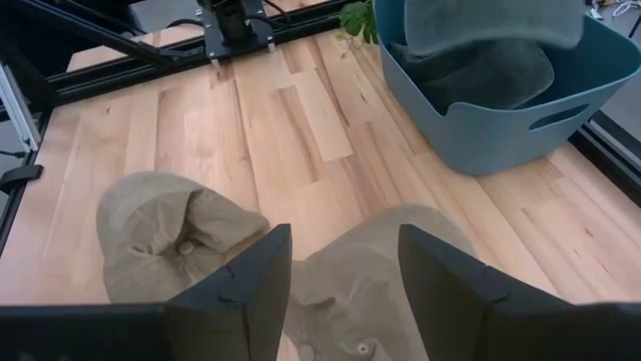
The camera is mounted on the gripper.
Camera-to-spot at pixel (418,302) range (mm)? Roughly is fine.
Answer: It's about 90 millimeters away.
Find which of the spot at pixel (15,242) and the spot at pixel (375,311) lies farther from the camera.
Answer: The spot at pixel (15,242) is the more distant one.
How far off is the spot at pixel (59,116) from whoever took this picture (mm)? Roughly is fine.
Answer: It's 568 millimeters away.
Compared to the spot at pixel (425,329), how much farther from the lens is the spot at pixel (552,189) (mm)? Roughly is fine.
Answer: 278 millimeters behind.
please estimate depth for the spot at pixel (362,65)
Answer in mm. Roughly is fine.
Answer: Depth: 541 millimeters.
